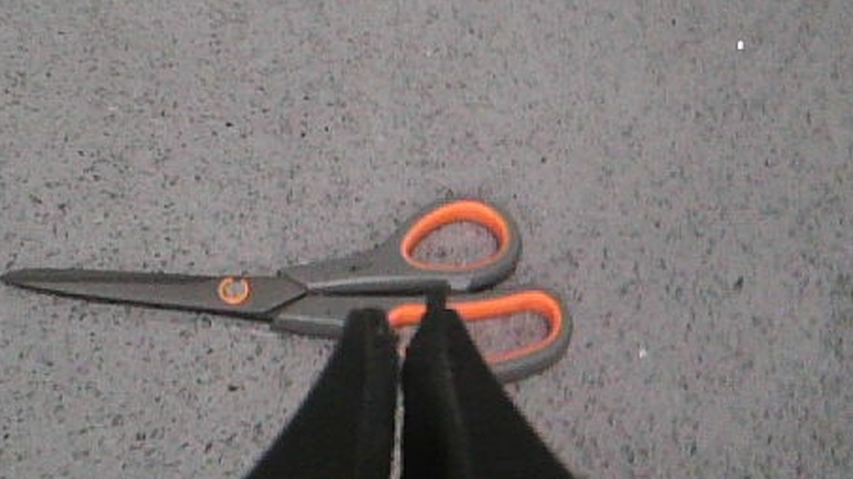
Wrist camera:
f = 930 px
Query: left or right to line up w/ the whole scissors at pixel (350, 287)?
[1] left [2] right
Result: 1
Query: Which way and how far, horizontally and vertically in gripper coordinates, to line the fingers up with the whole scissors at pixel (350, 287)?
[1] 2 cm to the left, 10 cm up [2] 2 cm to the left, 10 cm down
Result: 2
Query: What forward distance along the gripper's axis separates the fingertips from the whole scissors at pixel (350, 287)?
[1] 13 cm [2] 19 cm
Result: 2
